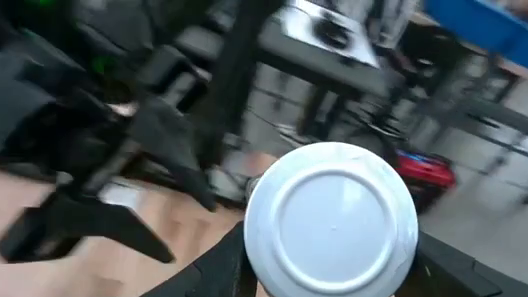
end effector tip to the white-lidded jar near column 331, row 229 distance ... 1.2 in
